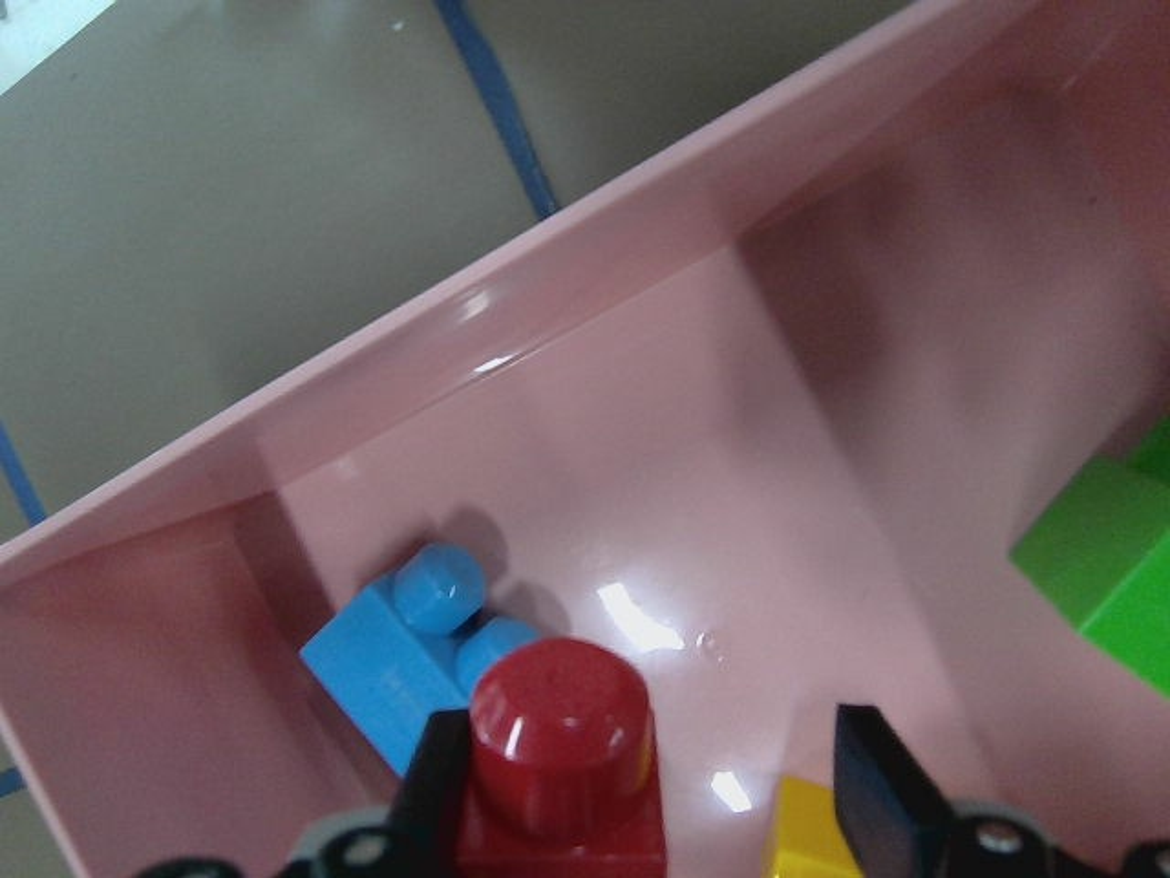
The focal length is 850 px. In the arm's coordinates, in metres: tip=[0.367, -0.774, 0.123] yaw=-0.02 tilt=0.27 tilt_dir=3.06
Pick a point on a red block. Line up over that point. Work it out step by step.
Red block: at (562, 800)
Going straight down, the gripper lands at: (651, 745)
Gap right in the image ≈ -0.007 m
Gap up in the image ≈ 0.007 m, after correcting for the viewing angle (in raw pixels, the point is below the landing spot)
Image right, in the arm's axes = (cos(yaw), sin(yaw)) = (cos(-0.02), sin(-0.02)) = (1.000, -0.020)
Image up, in the arm's axes = (-sin(yaw), cos(yaw)) = (0.020, 1.000)
Move = gap right * image right + gap up * image up = -0.007 * (1.000, -0.020) + 0.007 * (0.020, 1.000) = (-0.007, 0.007) m
Target = tip + move = (0.367, -0.774) + (-0.007, 0.007) = (0.360, -0.767) m
Length of the move = sqrt((-0.007)^2 + 0.007^2) = 0.010 m
Lined up already (within 0.02 m)? 0.010 < 0.02, so yes
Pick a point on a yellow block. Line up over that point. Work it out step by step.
Yellow block: at (810, 849)
Going straight down, the gripper lands at: (651, 745)
Gap right in the image ≈ 0.027 m
Gap up in the image ≈ -0.075 m
Image right, in the arm's axes = (cos(yaw), sin(yaw)) = (cos(-0.02), sin(-0.02)) = (1.000, -0.020)
Image up, in the arm's axes = (-sin(yaw), cos(yaw)) = (0.020, 1.000)
Move = gap right * image right + gap up * image up = 0.027 * (1.000, -0.020) + (-0.075) * (0.020, 1.000) = (0.025, -0.076) m
Target = tip + move = (0.367, -0.774) + (0.025, -0.076) = (0.392, -0.850) m
Length of the move = sqrt(0.025^2 + (-0.076)^2) = 0.080 m
Lined up already (within 0.02 m)? 0.080 >= 0.02, so no
